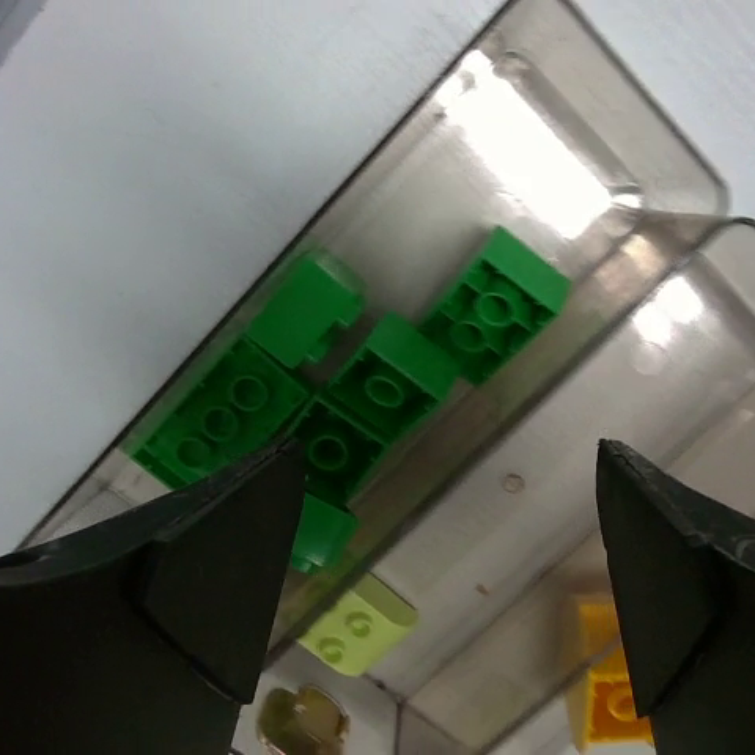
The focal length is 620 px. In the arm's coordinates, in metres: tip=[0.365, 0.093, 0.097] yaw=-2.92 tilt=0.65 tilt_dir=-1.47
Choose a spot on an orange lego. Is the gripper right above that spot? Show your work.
Orange lego: pixel (611, 702)
Going straight down, the gripper lands at: (439, 400)
Offset right in the image ≈ 0.062 m
Offset up in the image ≈ -0.120 m
Image right, in the arm's axes = (cos(yaw), sin(yaw)) = (cos(-2.92), sin(-2.92)) = (-0.976, -0.220)
Image up, in the arm's axes = (-sin(yaw), cos(yaw)) = (0.220, -0.976)
Move = offset right × image right + offset up × image up = 0.062 × (-0.976, -0.220) + (-0.120) × (0.220, -0.976) = (-0.087, 0.103) m
Target = tip + move = (0.365, 0.093) + (-0.087, 0.103) = (0.278, 0.196) m
Distance to move = √((-0.087)² + 0.103²) = 0.135 m
Lined up (within 0.02 m)? 0.135 ≥ 0.02, so no
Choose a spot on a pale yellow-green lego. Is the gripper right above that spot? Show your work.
Pale yellow-green lego: pixel (357, 625)
Going straight down, the gripper lands at: (439, 400)
Offset right in the image ≈ -0.032 m
Offset up in the image ≈ -0.096 m
Image right, in the arm's axes = (cos(yaw), sin(yaw)) = (cos(-2.92), sin(-2.92)) = (-0.976, -0.220)
Image up, in the arm's axes = (-sin(yaw), cos(yaw)) = (0.220, -0.976)
Move = offset right × image right + offset up × image up = -0.032 × (-0.976, -0.220) + (-0.096) × (0.220, -0.976) = (0.010, 0.101) m
Target = tip + move = (0.365, 0.093) + (0.010, 0.101) = (0.375, 0.194) m
Distance to move = √(0.010² + 0.101²) = 0.101 m
Lined up (within 0.02 m)? 0.101 ≥ 0.02, so no
